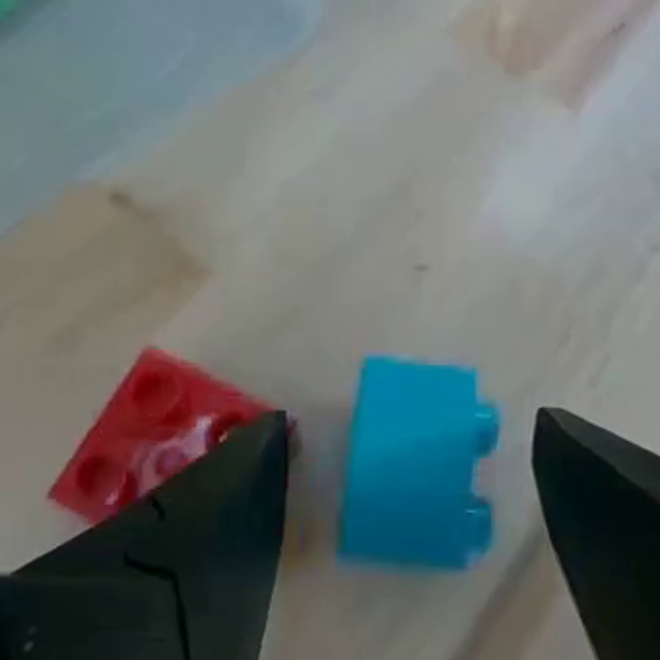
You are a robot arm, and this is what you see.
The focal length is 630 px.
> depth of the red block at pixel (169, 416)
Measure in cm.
11.0 cm
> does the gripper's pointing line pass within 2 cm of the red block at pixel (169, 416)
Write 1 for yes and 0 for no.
0
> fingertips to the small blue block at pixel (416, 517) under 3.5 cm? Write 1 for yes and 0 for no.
1
